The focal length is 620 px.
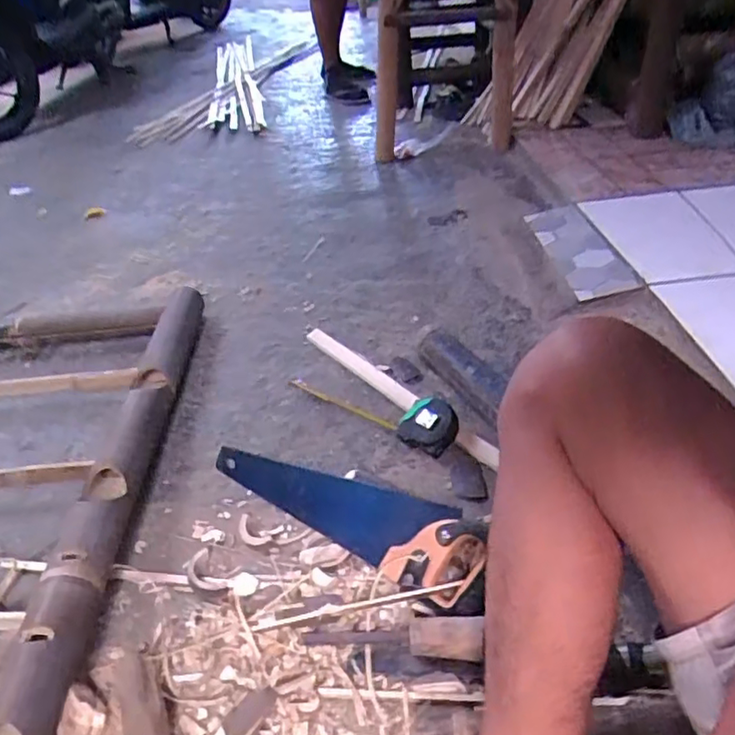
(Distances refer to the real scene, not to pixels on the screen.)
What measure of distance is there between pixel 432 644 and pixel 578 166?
1.479 meters

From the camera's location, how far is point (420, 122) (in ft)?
7.699

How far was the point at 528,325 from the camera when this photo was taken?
1.178 metres

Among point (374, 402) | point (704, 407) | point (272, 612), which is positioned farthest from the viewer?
point (374, 402)

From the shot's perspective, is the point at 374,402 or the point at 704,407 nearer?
the point at 704,407

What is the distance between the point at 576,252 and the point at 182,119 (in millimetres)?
1200

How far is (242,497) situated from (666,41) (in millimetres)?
1962

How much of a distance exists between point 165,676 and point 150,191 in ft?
4.231

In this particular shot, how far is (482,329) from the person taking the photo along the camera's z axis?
1.177 m

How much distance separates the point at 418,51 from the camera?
2513 millimetres

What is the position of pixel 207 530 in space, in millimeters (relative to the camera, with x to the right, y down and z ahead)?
(-215, 219, 831)

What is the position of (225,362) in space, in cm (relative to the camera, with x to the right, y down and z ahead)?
(-26.3, -1.0, 114.2)

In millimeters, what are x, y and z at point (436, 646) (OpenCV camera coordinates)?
(72, 292, 646)

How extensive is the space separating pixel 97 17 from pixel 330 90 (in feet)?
2.820

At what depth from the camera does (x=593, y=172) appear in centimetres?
170.6

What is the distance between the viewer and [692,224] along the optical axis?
145.2 cm

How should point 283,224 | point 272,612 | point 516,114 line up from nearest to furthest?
1. point 272,612
2. point 283,224
3. point 516,114

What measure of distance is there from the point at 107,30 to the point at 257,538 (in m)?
1.743

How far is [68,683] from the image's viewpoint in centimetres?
61.6

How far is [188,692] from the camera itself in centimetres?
65.8

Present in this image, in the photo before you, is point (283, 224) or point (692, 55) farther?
point (692, 55)

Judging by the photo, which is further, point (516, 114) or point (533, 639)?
point (516, 114)

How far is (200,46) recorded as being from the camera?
204.7cm
